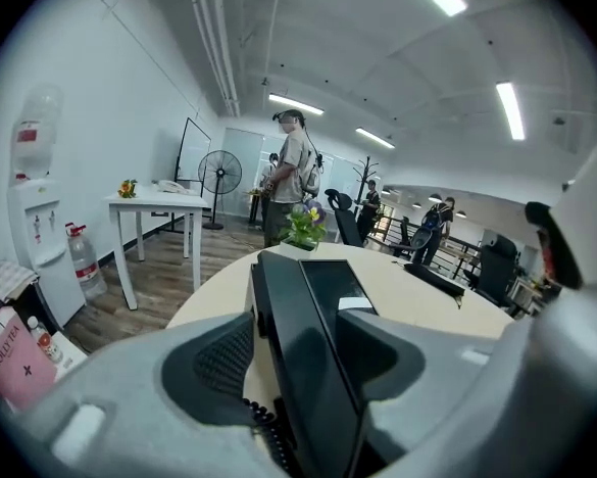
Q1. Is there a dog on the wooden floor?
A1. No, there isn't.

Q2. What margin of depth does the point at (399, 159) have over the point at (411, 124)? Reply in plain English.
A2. From the camera, the point at (399, 159) is more distant than the point at (411, 124) by 1.37 m.

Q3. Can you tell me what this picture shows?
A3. A gripper holds a dark, flat-sided object over a pale round table with a flowering plant, in a bright office-like room with several people, a standing fan, a water dispenser and a white table.

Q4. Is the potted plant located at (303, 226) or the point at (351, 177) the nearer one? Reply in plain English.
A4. In the comparison between the potted plant located at (303, 226) and the point at (351, 177), the closer to the camera is the potted plant located at (303, 226).

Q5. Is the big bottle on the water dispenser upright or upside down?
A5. Upside down

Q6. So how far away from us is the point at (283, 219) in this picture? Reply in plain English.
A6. Measured from the camera, the point at (283, 219) is 1.47 m away.

